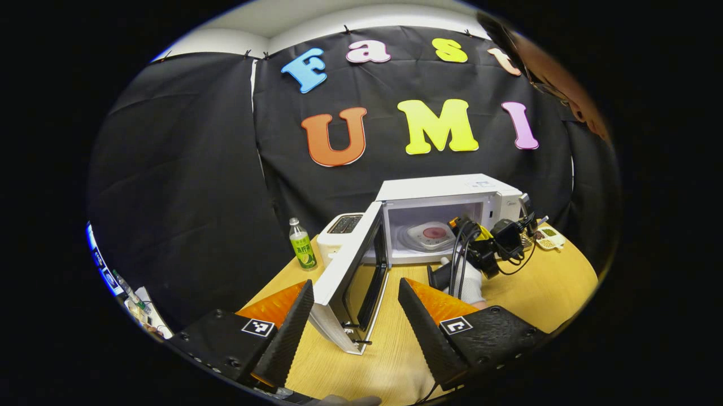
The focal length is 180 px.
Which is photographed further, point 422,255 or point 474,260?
point 422,255

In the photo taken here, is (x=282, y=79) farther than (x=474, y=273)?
Yes

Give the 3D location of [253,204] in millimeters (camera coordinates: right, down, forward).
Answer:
(-488, -6, 722)

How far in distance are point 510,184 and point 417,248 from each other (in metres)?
0.612

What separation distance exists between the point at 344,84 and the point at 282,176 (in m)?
0.577

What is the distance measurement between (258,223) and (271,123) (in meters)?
0.543

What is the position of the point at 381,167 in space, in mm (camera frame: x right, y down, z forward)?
(91, -186, 749)

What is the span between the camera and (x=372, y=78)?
0.633m

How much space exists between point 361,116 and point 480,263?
2.432 ft

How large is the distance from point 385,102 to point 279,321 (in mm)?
847

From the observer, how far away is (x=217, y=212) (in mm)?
587

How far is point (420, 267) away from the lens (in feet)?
1.570

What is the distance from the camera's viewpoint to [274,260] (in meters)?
0.815

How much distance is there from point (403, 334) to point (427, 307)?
0.281 metres

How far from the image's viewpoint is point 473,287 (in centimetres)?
21.3

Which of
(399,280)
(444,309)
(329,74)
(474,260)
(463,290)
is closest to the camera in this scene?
(444,309)

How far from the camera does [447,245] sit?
0.493 metres

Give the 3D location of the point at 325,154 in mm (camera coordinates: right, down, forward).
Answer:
(-152, -254, 753)

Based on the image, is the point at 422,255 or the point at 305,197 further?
the point at 305,197

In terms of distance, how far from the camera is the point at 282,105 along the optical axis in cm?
68.6

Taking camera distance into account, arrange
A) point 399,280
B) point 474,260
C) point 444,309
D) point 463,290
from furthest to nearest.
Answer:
1. point 399,280
2. point 474,260
3. point 463,290
4. point 444,309

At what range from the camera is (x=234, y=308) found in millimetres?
608

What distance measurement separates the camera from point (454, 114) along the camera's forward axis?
620 mm
